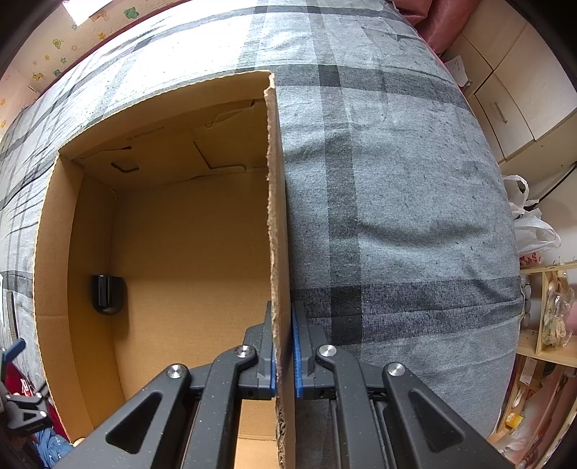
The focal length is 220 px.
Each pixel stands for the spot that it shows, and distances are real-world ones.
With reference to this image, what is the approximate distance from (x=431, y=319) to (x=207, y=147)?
0.26 metres

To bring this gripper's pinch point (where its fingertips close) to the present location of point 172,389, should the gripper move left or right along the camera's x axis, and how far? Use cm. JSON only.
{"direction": "left", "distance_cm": 3.7}

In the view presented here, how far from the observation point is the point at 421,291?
17.8cm

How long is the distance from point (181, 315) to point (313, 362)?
16.1 cm

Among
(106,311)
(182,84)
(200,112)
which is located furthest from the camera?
(182,84)

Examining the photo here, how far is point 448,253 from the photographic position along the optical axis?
182 millimetres

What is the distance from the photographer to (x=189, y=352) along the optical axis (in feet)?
0.61

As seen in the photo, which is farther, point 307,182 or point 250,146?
point 307,182

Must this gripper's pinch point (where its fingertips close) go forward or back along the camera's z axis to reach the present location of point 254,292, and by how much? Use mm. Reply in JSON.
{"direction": "forward", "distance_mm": 63}

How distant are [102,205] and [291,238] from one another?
221 mm

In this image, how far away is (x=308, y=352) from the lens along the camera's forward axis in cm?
7.9

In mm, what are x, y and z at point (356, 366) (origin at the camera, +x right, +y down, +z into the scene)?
(26, 42, 69)

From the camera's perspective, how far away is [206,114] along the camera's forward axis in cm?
12.8

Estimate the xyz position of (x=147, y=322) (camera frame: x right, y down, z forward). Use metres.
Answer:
(-0.144, 0.075, 0.191)

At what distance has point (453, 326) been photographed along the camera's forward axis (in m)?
0.17

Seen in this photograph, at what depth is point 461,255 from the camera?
17.8cm

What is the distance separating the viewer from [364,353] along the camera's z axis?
17.6cm

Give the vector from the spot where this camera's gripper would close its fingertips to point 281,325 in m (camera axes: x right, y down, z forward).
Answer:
(-0.002, -0.007, -0.046)

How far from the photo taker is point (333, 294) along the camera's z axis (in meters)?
0.19

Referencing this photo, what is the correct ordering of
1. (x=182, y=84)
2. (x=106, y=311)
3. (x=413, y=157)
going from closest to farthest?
(x=106, y=311) < (x=413, y=157) < (x=182, y=84)

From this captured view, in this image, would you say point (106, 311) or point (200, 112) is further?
point (106, 311)

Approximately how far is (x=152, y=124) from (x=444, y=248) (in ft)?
0.93

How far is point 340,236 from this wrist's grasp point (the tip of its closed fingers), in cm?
9.4

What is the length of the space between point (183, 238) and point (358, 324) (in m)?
0.18

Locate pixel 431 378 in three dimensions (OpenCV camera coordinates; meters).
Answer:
(0.148, 0.130, 0.161)

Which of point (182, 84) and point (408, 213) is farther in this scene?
point (182, 84)

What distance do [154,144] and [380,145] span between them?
222mm
